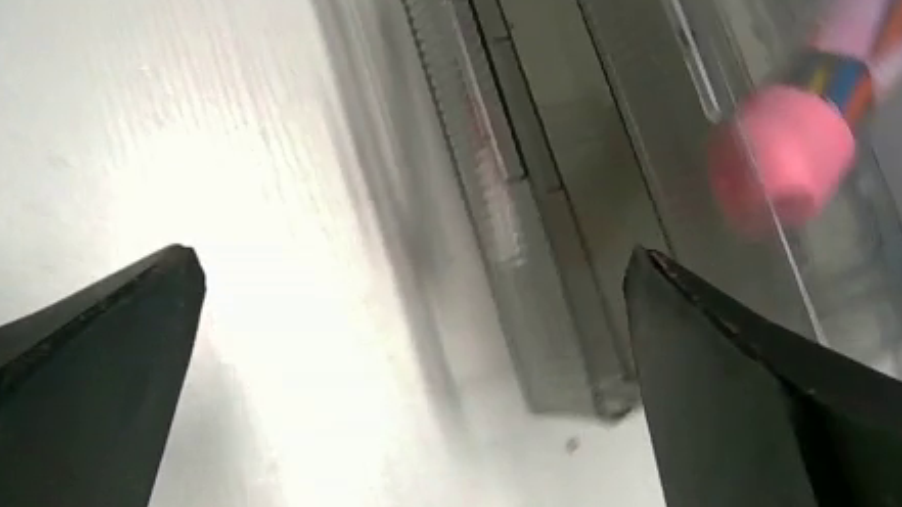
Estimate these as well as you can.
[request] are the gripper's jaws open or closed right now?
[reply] the jaws are open, with a wide gap between them.
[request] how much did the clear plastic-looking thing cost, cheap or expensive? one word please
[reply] unknown
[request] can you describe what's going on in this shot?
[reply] a gripper with two dark fingers is hovering over a shiny white surface. between and beyond the fingers there are clear, see-through plastic-looking pieces with straight edges, and a rounded pink thing sits near the top right. the picture is a bit blurry and there's a bright glare on the left.
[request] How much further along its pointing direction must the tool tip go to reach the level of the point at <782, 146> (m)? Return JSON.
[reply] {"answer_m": 0.088}
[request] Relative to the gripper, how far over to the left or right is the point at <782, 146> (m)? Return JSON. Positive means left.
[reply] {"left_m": -0.112}
